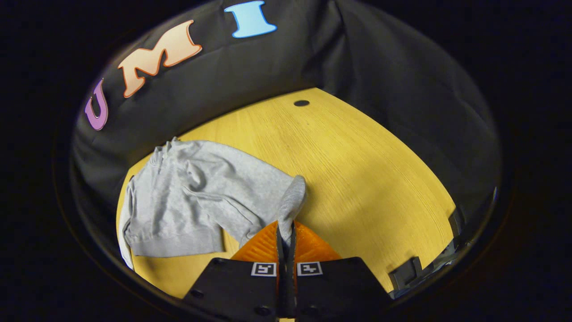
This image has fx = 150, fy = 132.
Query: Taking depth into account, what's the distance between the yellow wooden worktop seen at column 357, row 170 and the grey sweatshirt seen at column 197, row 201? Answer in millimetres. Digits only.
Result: 333
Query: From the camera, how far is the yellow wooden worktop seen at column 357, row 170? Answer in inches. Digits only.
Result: 9.9
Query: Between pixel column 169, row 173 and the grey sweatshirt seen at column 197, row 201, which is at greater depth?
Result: pixel column 169, row 173
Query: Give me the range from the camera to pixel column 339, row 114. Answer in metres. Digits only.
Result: 0.383
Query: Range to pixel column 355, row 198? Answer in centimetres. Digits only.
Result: 21.7
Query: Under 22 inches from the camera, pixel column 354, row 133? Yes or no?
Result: Yes.
